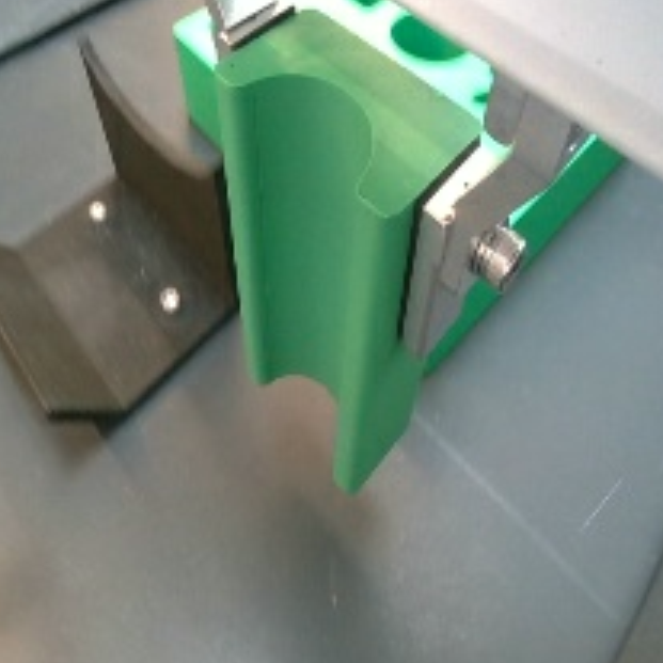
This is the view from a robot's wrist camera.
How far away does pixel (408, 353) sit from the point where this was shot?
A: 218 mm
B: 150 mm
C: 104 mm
B
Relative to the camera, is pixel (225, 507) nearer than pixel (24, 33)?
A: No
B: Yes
B
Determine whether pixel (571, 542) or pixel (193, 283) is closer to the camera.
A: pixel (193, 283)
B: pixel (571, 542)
B
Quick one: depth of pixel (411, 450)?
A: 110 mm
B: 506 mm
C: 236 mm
C
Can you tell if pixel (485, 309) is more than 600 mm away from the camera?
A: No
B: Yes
A
